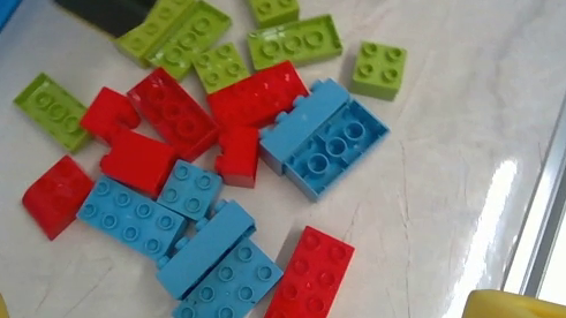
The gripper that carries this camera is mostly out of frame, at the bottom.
What is the separation between the fingertips and the small square lime brick at x=378, y=66, in mm? Leave out the unit. 249
what sideways move puts the gripper in line with the light blue brick at x=226, y=293, in mm? Leave out the unit. Positive means left. 3
Estimate how far the red brick at x=309, y=286 sits to the left or right of the gripper tips. (in mm) Leave out the unit. Use signs: + is left. -45
From the tips of the fingers, how far forward along the approach axis is the red brick at x=309, y=286, in mm? Leave out the unit. 129
If the end effector travels 70 millimeters straight along where it's pointed, does it stop short of the light blue brick at x=226, y=293? Yes.
